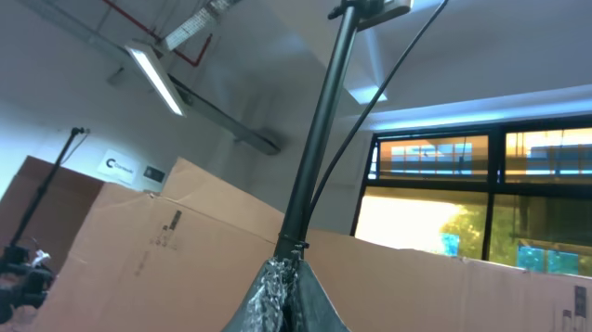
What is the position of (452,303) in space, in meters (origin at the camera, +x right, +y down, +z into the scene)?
(0.435, 0.384, 0.839)

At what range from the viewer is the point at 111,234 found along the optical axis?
0.88m

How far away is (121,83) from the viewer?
375.4 cm

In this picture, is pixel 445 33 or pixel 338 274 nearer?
pixel 338 274

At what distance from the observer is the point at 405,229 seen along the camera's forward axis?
2999 mm

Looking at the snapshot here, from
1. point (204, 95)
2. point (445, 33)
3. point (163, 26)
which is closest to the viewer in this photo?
point (445, 33)

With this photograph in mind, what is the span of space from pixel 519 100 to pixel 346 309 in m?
2.21

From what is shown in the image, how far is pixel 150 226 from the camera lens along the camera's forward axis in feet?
3.13

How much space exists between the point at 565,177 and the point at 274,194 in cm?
296.2

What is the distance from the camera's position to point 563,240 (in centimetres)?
229.5

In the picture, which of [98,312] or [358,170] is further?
[358,170]

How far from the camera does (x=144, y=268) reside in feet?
3.08

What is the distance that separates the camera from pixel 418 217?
297.0cm

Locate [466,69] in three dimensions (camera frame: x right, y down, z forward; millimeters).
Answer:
(1395, -797, 2465)

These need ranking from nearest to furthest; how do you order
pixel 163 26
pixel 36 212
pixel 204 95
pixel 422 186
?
pixel 36 212
pixel 422 186
pixel 163 26
pixel 204 95

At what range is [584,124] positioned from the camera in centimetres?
238.6

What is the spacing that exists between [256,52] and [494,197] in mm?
2842

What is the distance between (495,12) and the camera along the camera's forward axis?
2.02 meters

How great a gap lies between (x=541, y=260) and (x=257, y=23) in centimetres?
324.3

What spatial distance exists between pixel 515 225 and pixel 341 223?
1.54 meters

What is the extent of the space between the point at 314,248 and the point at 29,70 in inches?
149.26

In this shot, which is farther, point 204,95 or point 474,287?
point 204,95

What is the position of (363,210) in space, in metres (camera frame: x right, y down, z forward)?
(0.749, 0.497, 3.341)
